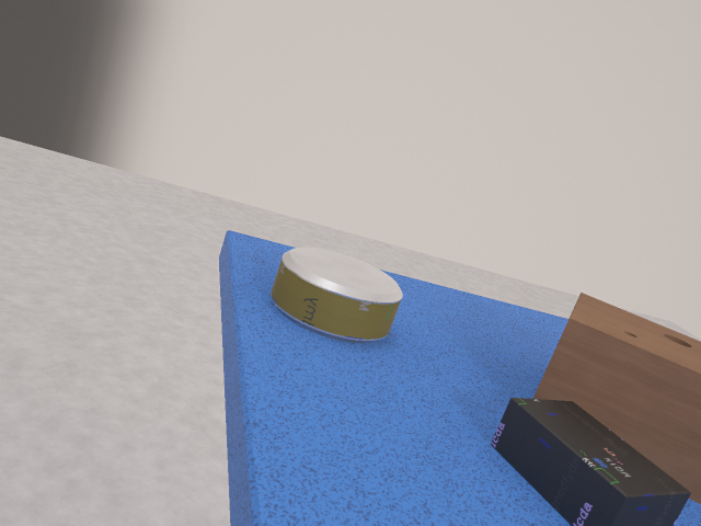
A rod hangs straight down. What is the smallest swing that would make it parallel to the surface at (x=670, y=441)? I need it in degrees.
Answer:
0
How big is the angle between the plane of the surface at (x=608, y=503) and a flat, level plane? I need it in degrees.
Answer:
90
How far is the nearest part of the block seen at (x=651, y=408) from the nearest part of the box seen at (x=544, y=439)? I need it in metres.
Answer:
0.021
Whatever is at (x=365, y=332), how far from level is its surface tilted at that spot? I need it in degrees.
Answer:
90
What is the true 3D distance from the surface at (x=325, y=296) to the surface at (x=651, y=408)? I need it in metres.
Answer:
0.194
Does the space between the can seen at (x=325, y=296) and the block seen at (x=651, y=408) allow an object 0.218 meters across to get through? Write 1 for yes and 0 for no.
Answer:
0
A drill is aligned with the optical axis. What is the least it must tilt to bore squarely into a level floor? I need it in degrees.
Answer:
76
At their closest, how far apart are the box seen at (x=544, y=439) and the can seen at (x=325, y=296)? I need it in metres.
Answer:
0.105
